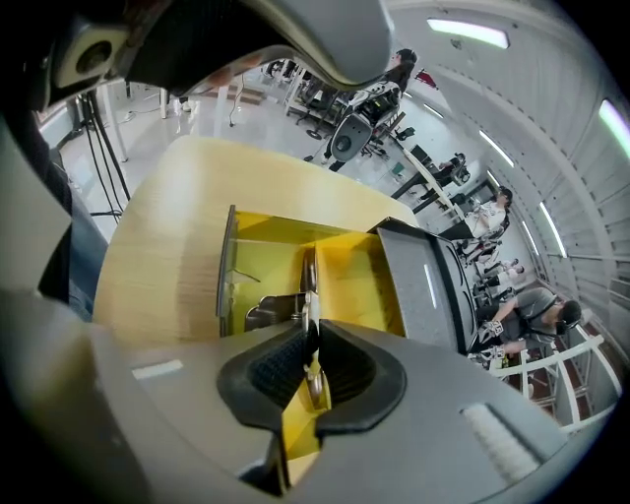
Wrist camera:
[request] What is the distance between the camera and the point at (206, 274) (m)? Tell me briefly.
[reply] The point at (206, 274) lies at roughly 0.418 m from the camera.
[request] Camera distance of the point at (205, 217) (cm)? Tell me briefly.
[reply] Relative to the camera, the point at (205, 217) sits at a depth of 49.3 cm.
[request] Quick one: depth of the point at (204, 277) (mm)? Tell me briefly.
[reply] The point at (204, 277) is at a depth of 411 mm.
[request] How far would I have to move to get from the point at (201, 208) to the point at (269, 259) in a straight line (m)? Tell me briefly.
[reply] Measured in 3D, the distance from the point at (201, 208) to the point at (269, 259) is 0.348 m.
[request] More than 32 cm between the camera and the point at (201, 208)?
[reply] Yes
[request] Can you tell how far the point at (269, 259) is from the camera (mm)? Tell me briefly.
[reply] The z-distance from the camera to the point at (269, 259) is 549 mm.
